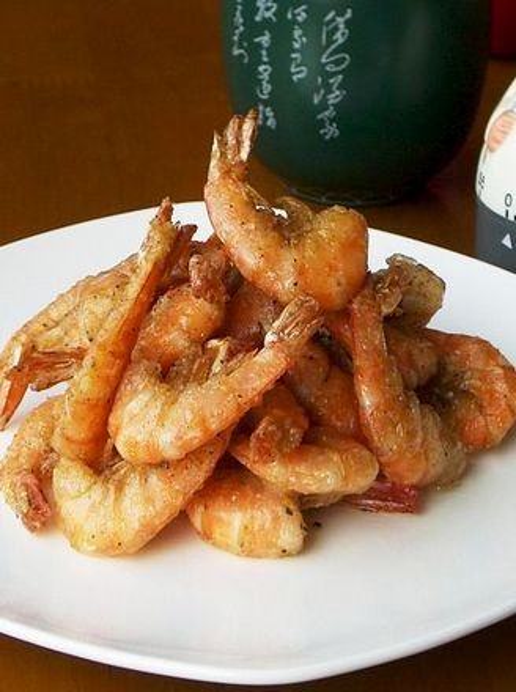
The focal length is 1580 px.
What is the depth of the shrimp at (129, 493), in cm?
49.0
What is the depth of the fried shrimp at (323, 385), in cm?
52.0
